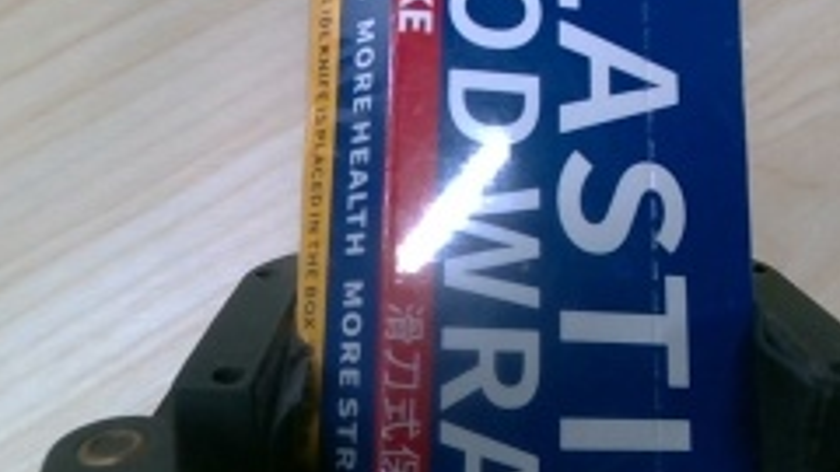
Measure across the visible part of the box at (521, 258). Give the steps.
True size ≈ 5.1 cm
Opposite edges: (302, 258), (747, 258)
Size in pixels = 747 - 302 = 445 px
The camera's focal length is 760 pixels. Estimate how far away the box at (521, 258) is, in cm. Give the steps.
Distance from the camera = focal length · true size / size in pixels = 760 · 5.1 / 445 = 8.7 cm
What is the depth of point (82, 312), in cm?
15.8
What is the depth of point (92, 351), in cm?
15.8
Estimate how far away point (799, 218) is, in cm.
17.1
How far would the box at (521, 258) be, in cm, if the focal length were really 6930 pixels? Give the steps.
Distance from the camera = focal length · true size / size in pixels = 6930 · 5.1 / 445 = 79.4 cm
